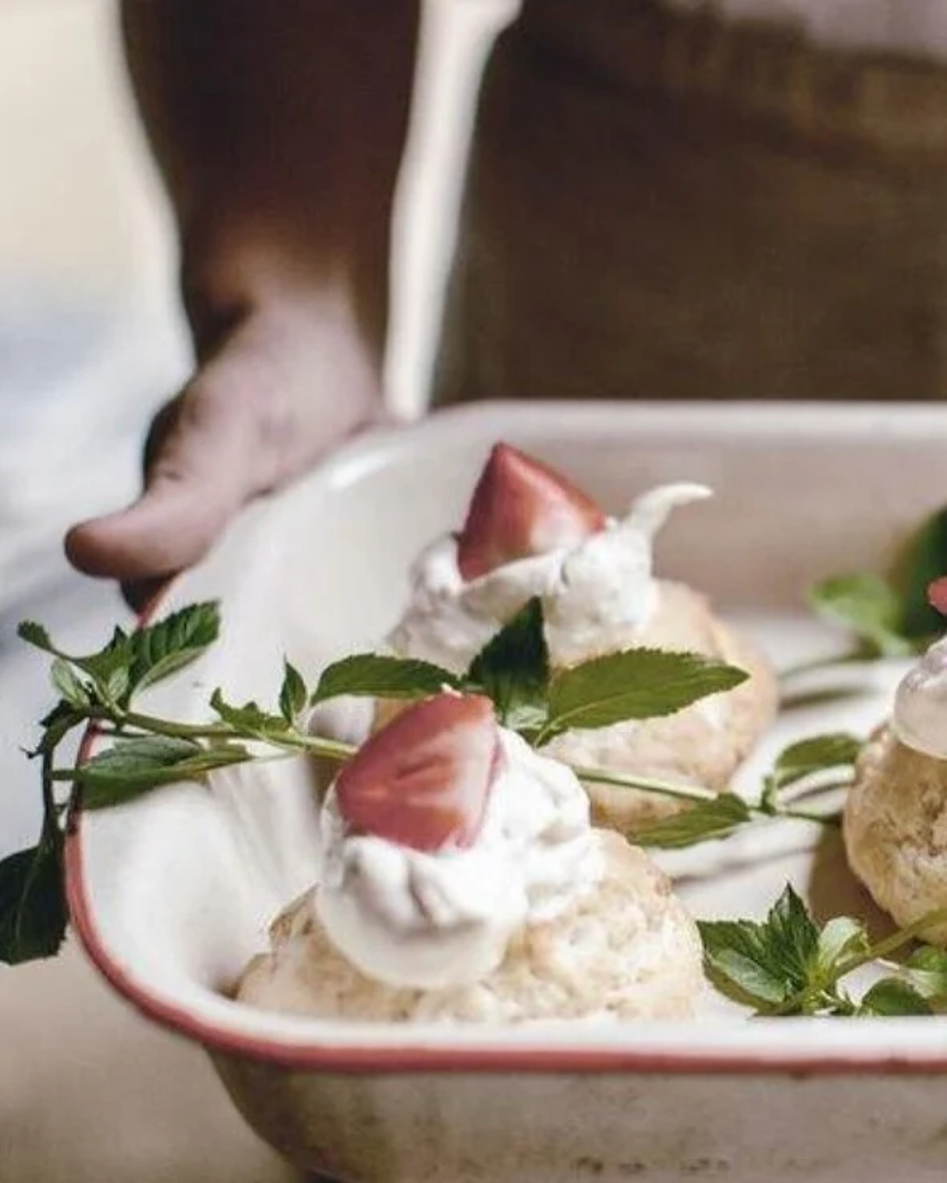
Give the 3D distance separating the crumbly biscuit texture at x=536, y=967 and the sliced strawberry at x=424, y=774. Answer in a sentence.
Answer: The distance separating the crumbly biscuit texture at x=536, y=967 and the sliced strawberry at x=424, y=774 is roughly 3.4 cm.
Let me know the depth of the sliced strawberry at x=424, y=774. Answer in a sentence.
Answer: The distance from the camera to the sliced strawberry at x=424, y=774 comes out to 54.6 cm.
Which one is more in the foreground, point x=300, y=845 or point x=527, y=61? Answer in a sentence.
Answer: Looking at point x=300, y=845 and point x=527, y=61, the camera sits closer to point x=300, y=845.
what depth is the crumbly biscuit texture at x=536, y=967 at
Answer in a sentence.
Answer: The distance between the lens and the crumbly biscuit texture at x=536, y=967 is 54.6 cm.
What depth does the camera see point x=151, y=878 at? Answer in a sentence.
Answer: The distance from the camera to point x=151, y=878 comes out to 55.8 cm.
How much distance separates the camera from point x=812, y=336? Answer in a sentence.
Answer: Point x=812, y=336 lies at roughly 75.1 cm from the camera.
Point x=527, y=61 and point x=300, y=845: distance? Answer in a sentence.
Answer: The distance separating point x=527, y=61 and point x=300, y=845 is roughly 20.3 cm.
